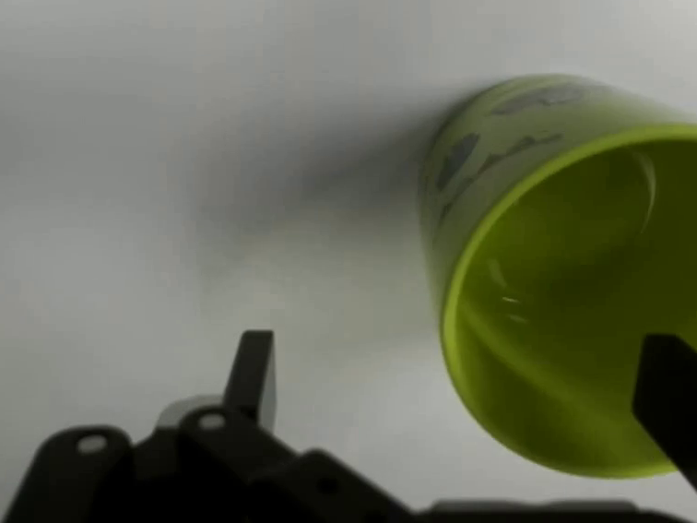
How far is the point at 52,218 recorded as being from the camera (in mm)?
245

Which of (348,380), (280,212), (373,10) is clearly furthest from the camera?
(348,380)

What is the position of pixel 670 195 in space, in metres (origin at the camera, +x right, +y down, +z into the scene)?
(0.104, -0.021, 0.222)

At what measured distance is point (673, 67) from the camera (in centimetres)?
22.2

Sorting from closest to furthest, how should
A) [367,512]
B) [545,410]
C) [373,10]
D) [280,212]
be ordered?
[367,512] → [545,410] → [373,10] → [280,212]

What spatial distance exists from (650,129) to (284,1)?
12.8 centimetres

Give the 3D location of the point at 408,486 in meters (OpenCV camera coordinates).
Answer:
(0.026, 0.096, 0.288)

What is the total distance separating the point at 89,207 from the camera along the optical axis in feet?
0.797

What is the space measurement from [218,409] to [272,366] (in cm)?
2.7

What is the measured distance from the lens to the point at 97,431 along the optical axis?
10.9 cm

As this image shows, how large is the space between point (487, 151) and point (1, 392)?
0.728 ft

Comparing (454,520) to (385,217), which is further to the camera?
(385,217)

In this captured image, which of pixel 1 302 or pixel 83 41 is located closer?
pixel 83 41

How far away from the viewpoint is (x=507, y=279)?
245 millimetres

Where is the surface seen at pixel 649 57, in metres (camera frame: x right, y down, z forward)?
(0.096, -0.065, 0.220)

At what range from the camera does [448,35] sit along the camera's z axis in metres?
0.219

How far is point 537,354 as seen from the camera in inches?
8.31

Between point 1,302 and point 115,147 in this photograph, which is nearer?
point 115,147

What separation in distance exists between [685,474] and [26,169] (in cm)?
22.2

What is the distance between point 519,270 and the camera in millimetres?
244

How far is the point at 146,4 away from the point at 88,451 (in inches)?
6.34

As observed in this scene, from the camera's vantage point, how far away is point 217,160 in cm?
23.5

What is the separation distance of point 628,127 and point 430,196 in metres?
0.068
